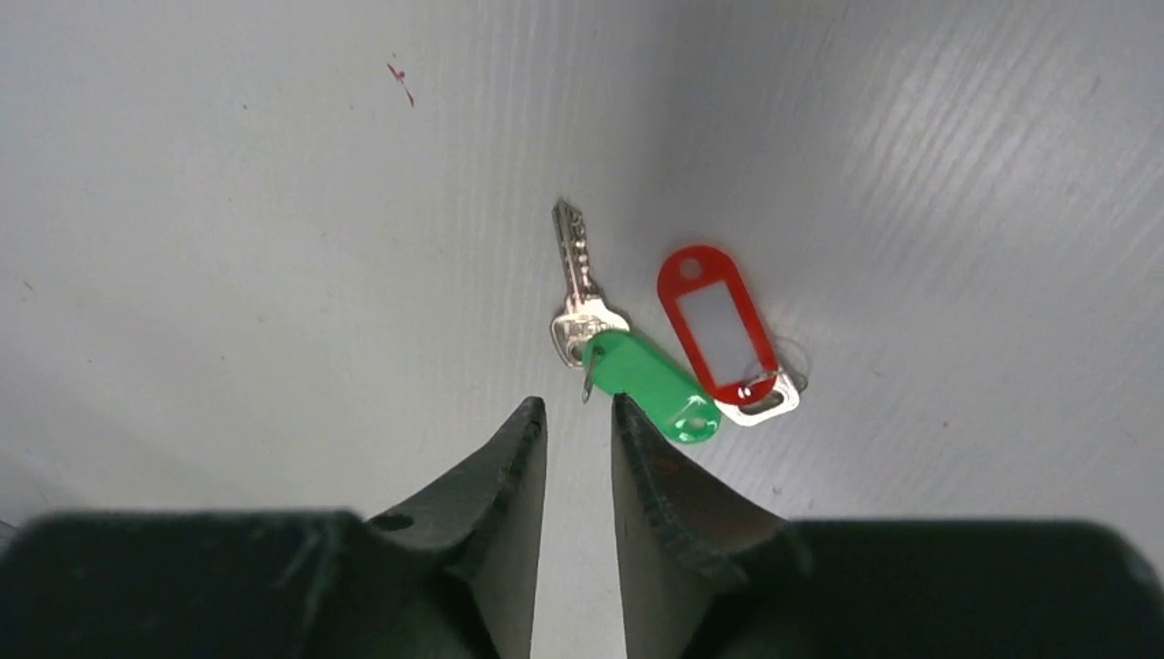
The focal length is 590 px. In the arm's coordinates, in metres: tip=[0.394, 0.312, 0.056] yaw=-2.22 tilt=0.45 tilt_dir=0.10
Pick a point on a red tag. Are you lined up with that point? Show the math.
Red tag: at (718, 330)
Spot straight below the gripper: (614, 337)
Error right in the picture ≈ 0.030 m
Error up in the picture ≈ 0.009 m
Picture right, in the arm's axes = (cos(yaw), sin(yaw)) = (cos(-2.22), sin(-2.22)) = (-0.605, -0.797)
Picture up, in the arm's axes = (-sin(yaw), cos(yaw)) = (0.797, -0.605)
Move = error right × picture right + error up × picture up = 0.030 × (-0.605, -0.797) + 0.009 × (0.797, -0.605) = (-0.011, -0.029) m
Goal = tip + move = (0.394, 0.312) + (-0.011, -0.029) = (0.383, 0.283) m
Length of the move = √((-0.011)² + (-0.029)²) = 0.031 m
Lined up (within 0.02 m)? 0.031 ≥ 0.02, so no
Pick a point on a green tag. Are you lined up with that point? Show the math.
Green tag: at (649, 389)
Spot straight below the gripper: (614, 337)
Error right in the picture ≈ 0.012 m
Error up in the picture ≈ -0.016 m
Picture right, in the arm's axes = (cos(yaw), sin(yaw)) = (cos(-2.22), sin(-2.22)) = (-0.605, -0.797)
Picture up, in the arm's axes = (-sin(yaw), cos(yaw)) = (0.797, -0.605)
Move = error right × picture right + error up × picture up = 0.012 × (-0.605, -0.797) + (-0.016) × (0.797, -0.605) = (-0.020, 0.000) m
Goal = tip + move = (0.394, 0.312) + (-0.020, 0.000) = (0.374, 0.312) m
Length of the move = √((-0.020)² + 0.000²) = 0.02000 m
Lined up (within 0.02 m)? 0.02000 ≥ 0.02, so no
